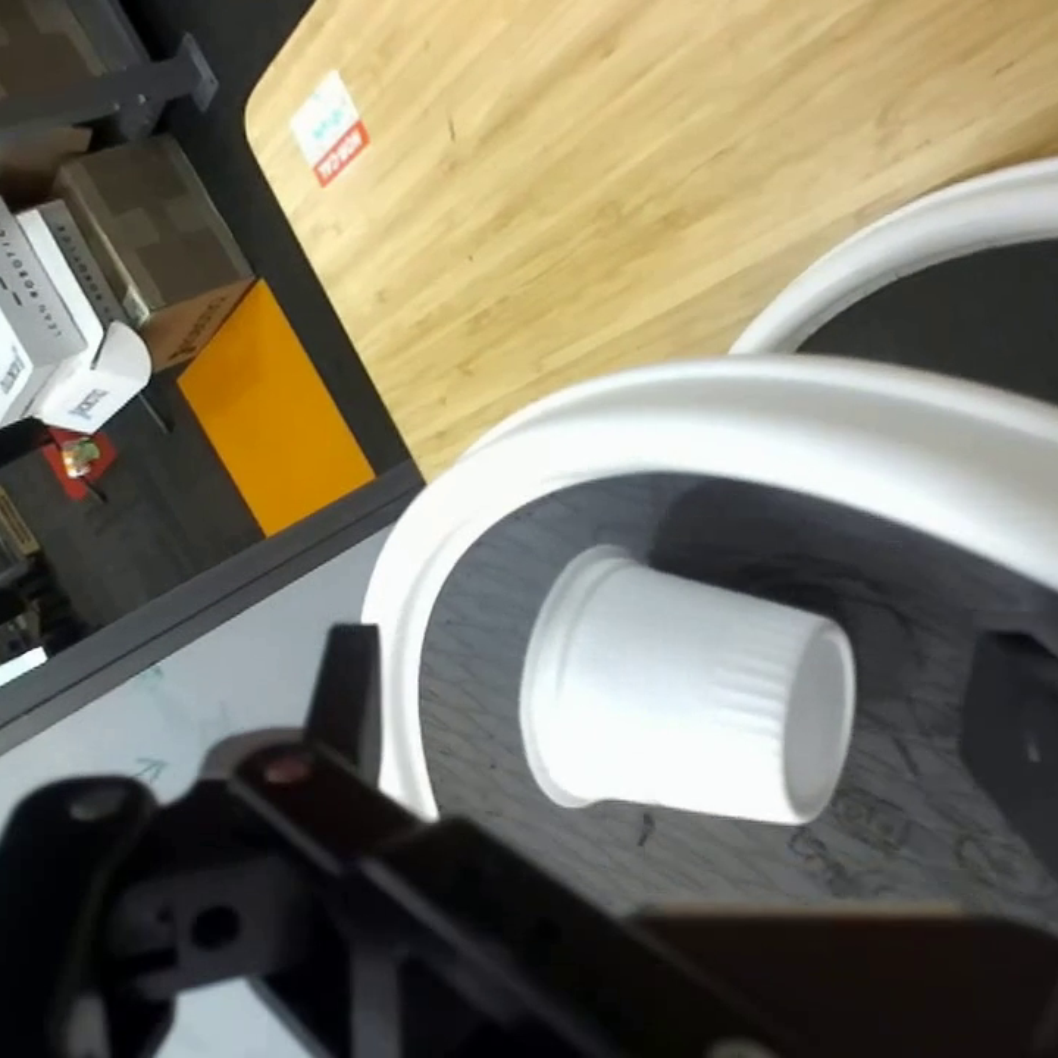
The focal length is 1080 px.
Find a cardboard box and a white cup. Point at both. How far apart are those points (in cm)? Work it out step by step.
Cardboard box: at (162, 244), depth ≈ 205.7 cm
White cup: at (691, 681), depth ≈ 18.0 cm
Difference in the image plane ≈ 86.0 cm
Depth difference = 205.7 - 18.0 = 187.7 cm
Total distance = √(difference in the image plane² + depth difference²) = √(86.0² + 187.7²) = 206.5 cm
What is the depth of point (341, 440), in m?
2.24
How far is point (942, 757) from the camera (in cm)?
18.5
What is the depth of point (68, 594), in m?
4.12
